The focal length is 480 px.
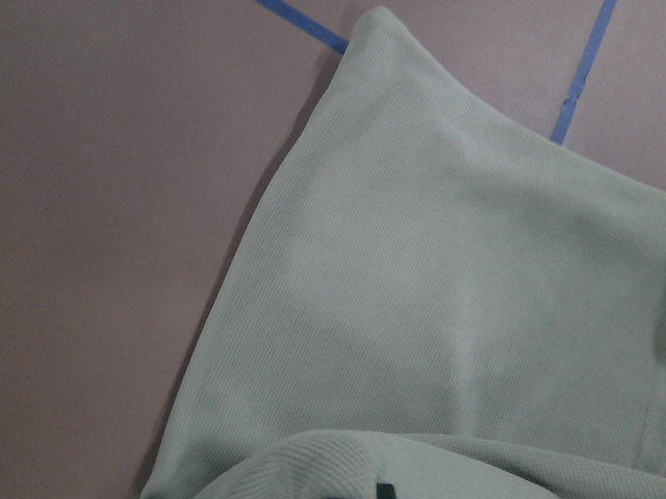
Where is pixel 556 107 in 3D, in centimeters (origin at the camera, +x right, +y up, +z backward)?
(15.6, 10.2, -33.9)

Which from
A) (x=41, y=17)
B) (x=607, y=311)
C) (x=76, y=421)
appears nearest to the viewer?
(x=76, y=421)

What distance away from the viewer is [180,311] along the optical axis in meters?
0.269

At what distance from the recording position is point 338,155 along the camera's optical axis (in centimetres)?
30.1

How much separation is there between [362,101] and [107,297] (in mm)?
191

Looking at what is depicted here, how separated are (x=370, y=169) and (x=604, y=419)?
0.224 metres

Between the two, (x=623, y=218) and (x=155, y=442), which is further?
(x=623, y=218)

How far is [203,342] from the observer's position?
26.9 centimetres

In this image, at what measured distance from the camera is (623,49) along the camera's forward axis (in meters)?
0.359

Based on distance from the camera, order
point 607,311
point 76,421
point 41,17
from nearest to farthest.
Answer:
1. point 76,421
2. point 41,17
3. point 607,311

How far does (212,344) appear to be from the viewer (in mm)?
270

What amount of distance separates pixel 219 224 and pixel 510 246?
0.187 m

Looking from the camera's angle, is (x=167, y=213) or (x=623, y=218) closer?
(x=167, y=213)

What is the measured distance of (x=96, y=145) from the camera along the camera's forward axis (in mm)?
271

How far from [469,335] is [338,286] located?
90mm

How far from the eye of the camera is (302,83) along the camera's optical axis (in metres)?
0.301

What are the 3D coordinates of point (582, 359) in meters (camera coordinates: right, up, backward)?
(0.164, -0.071, -0.319)

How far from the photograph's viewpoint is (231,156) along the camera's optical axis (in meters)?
0.287

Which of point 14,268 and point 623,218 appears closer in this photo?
point 14,268

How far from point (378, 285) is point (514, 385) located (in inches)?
4.28

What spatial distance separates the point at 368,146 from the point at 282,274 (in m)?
0.098

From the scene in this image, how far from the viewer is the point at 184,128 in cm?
28.3

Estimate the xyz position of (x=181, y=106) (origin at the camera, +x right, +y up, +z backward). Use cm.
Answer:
(-8.9, 8.6, -28.4)
